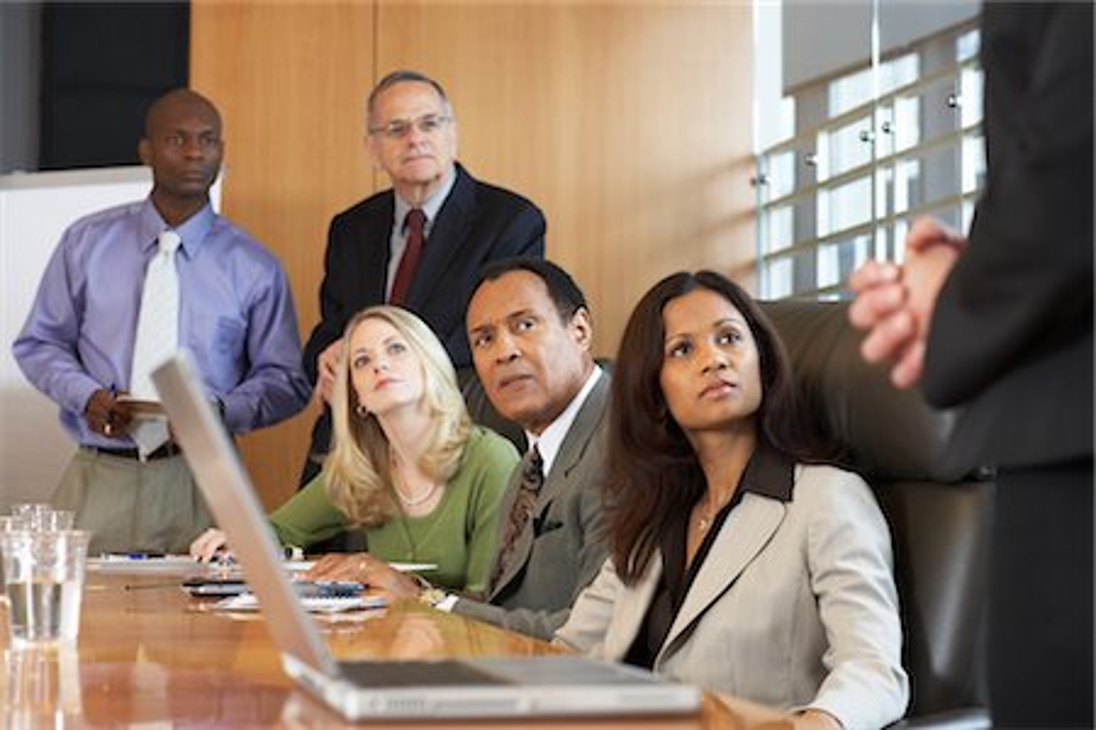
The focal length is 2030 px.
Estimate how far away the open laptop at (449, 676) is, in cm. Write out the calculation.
Opposite edges: (156, 368), (686, 715)
Real span ≈ 42.5 cm
Span in the image = sqrt((686 - 156)^2 + (715 - 368)^2) = 633 px
Depth = focal length * real span / span in the image = 2030 * 42.5 / 633 = 136.3 cm
